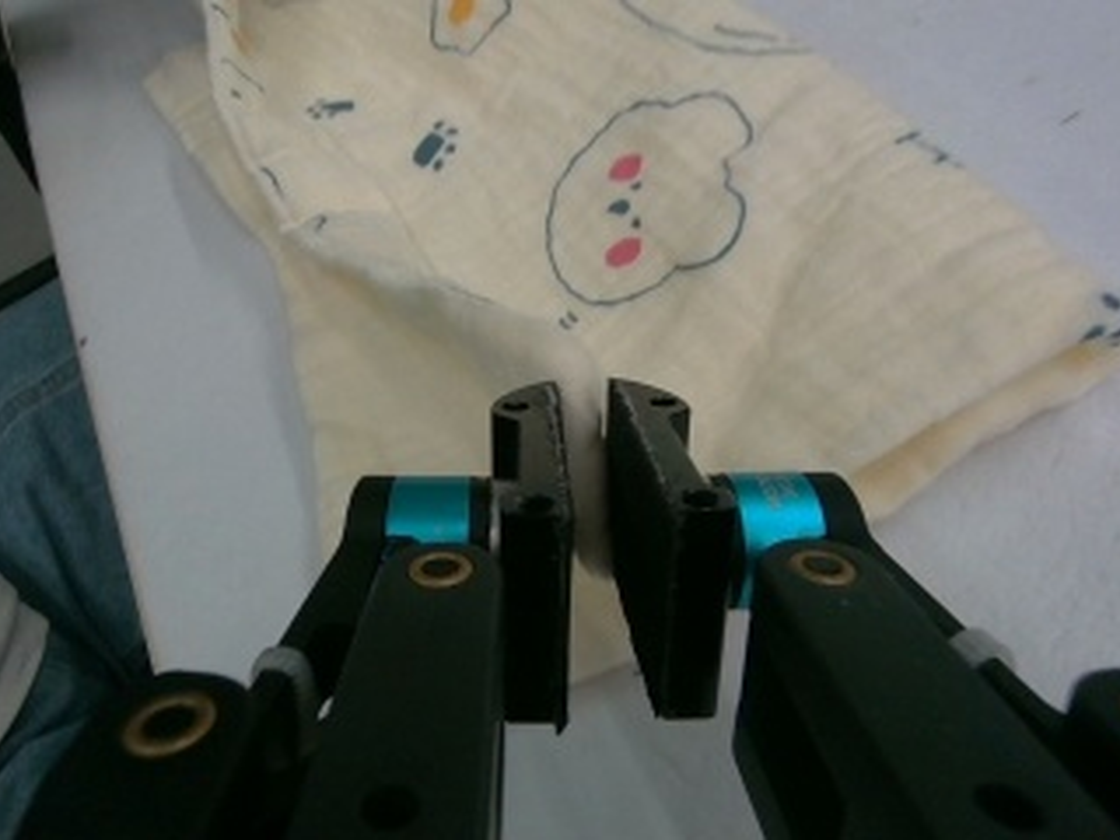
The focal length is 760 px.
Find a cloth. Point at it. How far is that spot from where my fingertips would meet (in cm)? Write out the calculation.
Where the fingertips would meet: pixel (562, 477), depth ≈ 11.2 cm
Cloth: pixel (670, 225), depth ≈ 17.2 cm
Ahead = object depth − fingertip depth = 17.2 − 11.2 = 6.0 cm
Right of the fingertips ≈ 2.9 cm
Down from the fingertips ≈ -5.3 cm
Total distance = √(ahead² + right² + down²) = √(6.0² + 2.9² + (-5.3)²) = 8.5 cm
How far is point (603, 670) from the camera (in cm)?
12.3
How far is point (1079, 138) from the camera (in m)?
0.158
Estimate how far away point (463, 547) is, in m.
0.072
